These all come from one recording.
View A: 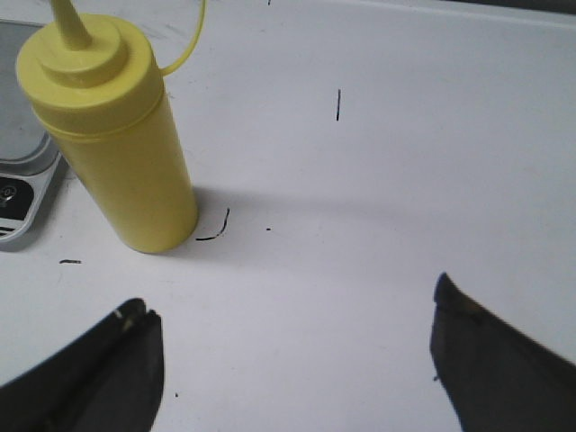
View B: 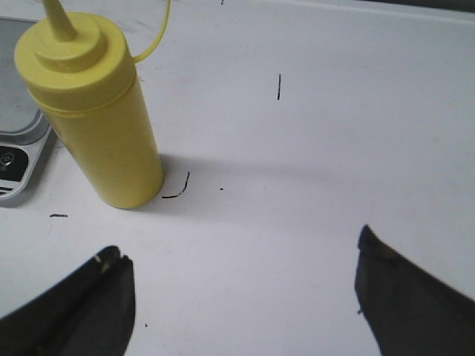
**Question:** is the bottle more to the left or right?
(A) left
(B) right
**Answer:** A

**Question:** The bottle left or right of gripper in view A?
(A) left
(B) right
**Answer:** A

